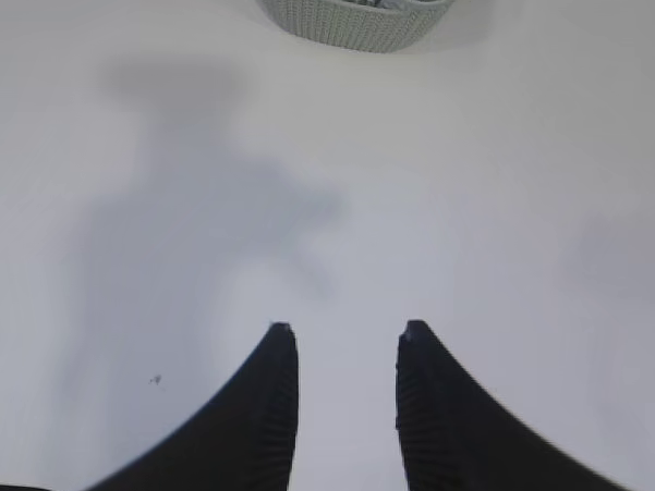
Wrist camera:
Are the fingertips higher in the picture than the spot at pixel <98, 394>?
yes

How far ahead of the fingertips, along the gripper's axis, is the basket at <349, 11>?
approx. 28.4 centimeters

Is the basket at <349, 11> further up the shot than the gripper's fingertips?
yes

